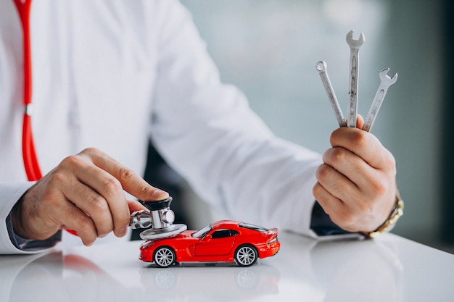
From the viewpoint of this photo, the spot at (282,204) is 93.5 centimeters away.
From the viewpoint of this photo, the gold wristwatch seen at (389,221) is 83.5 centimeters away.
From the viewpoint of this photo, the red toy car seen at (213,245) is 70.2 centimeters away.
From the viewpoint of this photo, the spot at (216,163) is 110.1 centimeters away.
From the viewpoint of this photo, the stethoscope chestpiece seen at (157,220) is 70.5 centimeters away.
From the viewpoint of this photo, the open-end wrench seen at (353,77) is 69.8 centimeters away.
